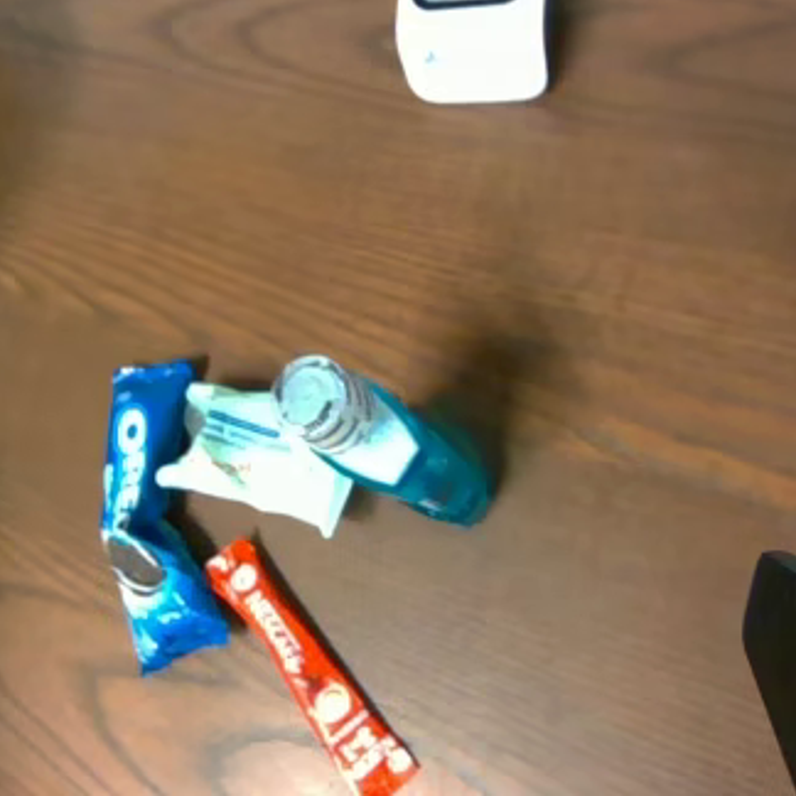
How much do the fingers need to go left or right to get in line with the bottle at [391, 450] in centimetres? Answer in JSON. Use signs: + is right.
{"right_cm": 3}
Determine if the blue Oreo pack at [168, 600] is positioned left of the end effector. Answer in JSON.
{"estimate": true}
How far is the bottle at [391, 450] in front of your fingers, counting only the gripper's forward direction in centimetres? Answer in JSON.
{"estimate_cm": 20}
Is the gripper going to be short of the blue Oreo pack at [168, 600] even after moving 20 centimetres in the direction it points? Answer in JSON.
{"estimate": true}
